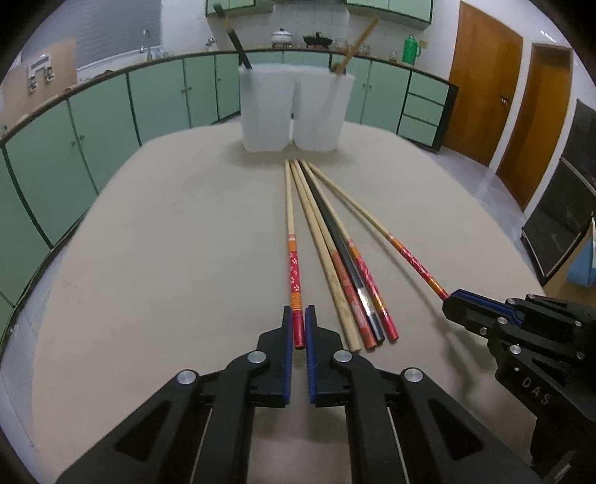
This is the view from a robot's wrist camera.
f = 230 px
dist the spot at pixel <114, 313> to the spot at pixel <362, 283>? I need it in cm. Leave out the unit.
19.1
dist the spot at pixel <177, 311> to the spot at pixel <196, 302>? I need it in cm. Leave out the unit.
1.6
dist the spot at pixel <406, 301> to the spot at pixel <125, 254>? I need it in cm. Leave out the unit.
24.0
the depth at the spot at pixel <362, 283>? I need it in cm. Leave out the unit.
16.2
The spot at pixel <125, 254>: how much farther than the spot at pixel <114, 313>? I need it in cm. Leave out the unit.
3.7
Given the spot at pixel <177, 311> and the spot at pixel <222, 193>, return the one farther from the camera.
spot at pixel <222, 193>
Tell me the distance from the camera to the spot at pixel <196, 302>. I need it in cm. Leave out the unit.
14.3
